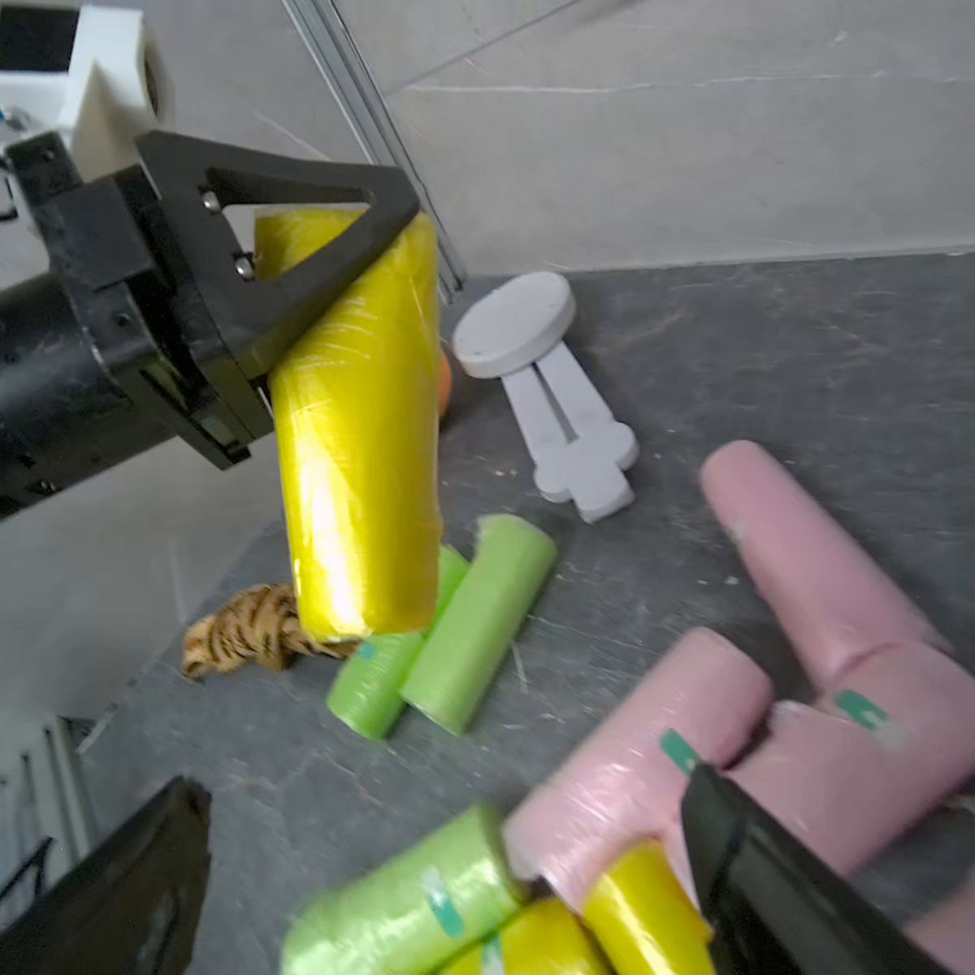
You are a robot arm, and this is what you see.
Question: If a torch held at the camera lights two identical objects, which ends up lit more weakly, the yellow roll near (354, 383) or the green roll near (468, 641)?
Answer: The green roll.

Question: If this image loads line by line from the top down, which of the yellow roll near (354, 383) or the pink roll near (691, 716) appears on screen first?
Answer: The yellow roll.

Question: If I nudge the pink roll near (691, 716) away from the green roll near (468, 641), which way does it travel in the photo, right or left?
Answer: Right.

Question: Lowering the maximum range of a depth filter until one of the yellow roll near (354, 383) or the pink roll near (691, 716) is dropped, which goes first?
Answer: The pink roll.

